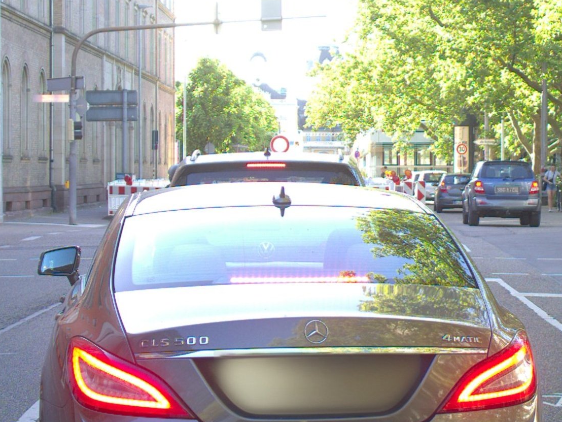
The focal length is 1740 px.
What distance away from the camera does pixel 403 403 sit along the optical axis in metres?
5.76

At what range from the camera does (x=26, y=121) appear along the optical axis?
165ft

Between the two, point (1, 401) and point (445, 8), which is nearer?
point (1, 401)

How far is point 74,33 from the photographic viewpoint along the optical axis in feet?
187

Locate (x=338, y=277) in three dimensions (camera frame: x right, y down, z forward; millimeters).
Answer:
(244, 278, 7382)

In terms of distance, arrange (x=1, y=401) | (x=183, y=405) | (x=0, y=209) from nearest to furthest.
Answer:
1. (x=183, y=405)
2. (x=1, y=401)
3. (x=0, y=209)

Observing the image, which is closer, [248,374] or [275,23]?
[248,374]

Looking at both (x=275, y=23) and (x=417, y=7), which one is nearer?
(x=275, y=23)

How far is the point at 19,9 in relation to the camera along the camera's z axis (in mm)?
48675

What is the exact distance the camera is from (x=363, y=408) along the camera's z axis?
227 inches

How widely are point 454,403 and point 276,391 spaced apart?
1.93 feet

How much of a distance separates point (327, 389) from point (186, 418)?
0.47 metres

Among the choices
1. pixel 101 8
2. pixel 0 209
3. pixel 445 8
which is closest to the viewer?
pixel 0 209

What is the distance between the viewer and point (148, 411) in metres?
5.75

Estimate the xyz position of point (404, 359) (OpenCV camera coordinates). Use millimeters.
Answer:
(405, 484, 5712)

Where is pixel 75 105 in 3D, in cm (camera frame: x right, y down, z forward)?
(-670, -341, 5699)

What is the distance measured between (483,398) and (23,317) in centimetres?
1280

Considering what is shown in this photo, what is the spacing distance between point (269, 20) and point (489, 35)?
2077 centimetres

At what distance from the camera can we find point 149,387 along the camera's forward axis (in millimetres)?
5775

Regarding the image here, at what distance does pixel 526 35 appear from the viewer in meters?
65.6

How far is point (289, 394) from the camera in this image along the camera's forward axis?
5.77 metres

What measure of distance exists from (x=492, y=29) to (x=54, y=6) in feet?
61.7

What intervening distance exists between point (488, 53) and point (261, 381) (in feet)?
240
